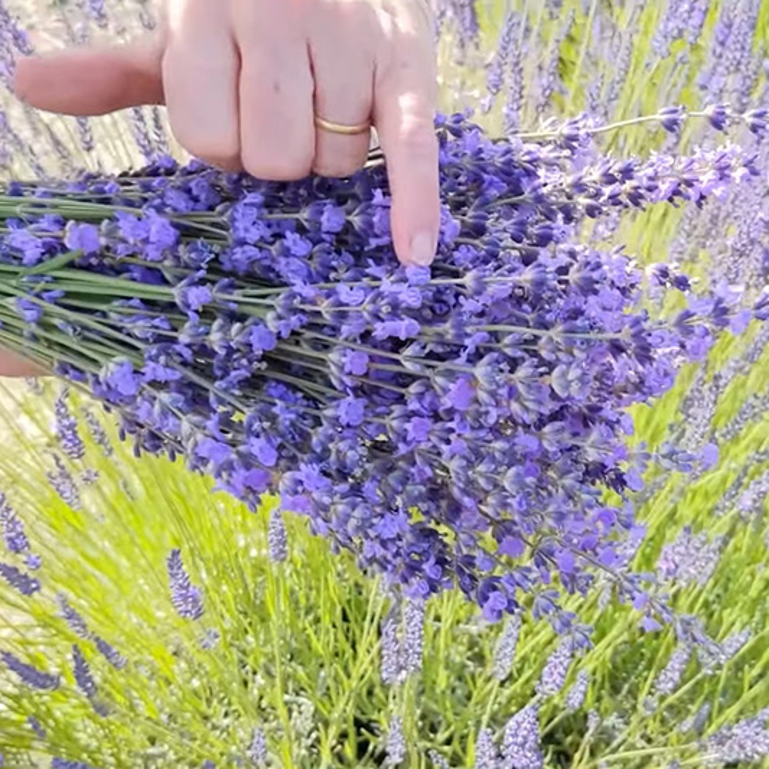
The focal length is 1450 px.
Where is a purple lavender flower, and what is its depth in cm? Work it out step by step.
Pixel: (413, 635)
Edge pixels: (410, 674), (414, 599)
Apparent size = sqrt((414 - 410)**2 + (674 - 599)**2) = 75 px
True size ~ 3.5 cm
Depth = focal length * true size / apparent size = 1450 * 3.5 / 75 = 67.7 cm
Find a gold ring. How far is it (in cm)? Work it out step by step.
Pixel: (341, 127)
Edge pixels: (315, 123), (370, 130)
Apparent size = sqrt((370 - 315)**2 + (130 - 123)**2) = 55 px
True size ~ 2.0 cm
Depth = focal length * true size / apparent size = 1450 * 2.0 / 55 = 52.7 cm
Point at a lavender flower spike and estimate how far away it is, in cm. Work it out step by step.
Pixel: (183, 589)
Edge pixels: (170, 551), (194, 619)
Apparent size = sqrt((194 - 170)**2 + (619 - 551)**2) = 72 px
True size ~ 3.5 cm
Depth = focal length * true size / apparent size = 1450 * 3.5 / 72 = 70.5 cm
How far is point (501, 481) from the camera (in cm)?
51.7
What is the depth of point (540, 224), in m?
0.558
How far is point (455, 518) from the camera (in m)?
0.547
